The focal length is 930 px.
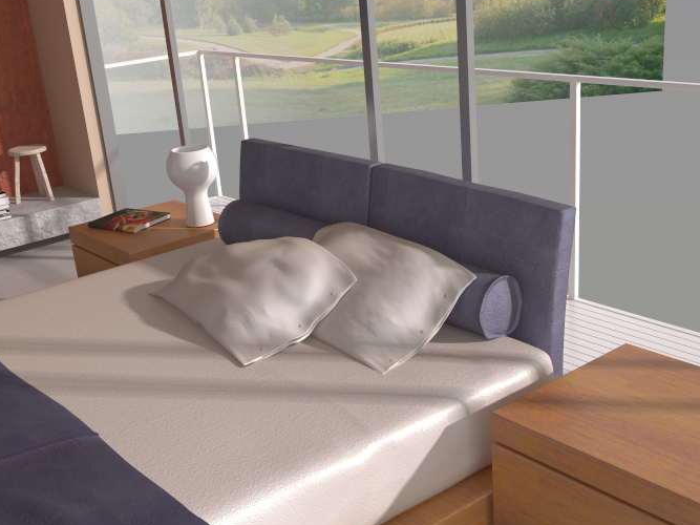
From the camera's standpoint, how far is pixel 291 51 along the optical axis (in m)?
22.4

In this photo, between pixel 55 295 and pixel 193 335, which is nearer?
pixel 193 335

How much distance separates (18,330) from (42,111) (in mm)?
3527

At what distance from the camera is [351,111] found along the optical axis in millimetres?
22818

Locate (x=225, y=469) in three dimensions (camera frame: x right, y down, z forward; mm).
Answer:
(-292, 484, 2154)

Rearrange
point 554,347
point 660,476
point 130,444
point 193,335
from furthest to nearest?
point 193,335, point 554,347, point 130,444, point 660,476

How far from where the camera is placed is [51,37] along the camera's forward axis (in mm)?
5926

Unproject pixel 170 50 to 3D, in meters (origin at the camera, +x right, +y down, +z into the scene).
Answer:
(-0.97, -1.14, 5.07)

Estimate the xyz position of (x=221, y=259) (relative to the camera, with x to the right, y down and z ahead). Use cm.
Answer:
(-43, -1, 312)

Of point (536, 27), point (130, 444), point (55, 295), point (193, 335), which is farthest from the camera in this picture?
point (536, 27)

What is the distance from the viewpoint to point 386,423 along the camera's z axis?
231 centimetres

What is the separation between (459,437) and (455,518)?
21 cm

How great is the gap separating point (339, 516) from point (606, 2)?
71.1 ft

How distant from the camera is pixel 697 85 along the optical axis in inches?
138

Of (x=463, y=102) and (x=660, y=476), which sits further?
(x=463, y=102)

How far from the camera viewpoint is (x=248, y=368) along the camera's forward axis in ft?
8.78

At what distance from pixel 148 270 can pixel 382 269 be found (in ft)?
3.81

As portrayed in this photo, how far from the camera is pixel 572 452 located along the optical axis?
7.00 ft

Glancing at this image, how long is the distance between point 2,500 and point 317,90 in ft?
69.4

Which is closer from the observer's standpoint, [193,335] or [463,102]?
[193,335]

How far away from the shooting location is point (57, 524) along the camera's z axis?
192 centimetres

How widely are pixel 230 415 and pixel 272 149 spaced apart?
155 centimetres

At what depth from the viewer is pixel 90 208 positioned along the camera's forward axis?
19.7ft
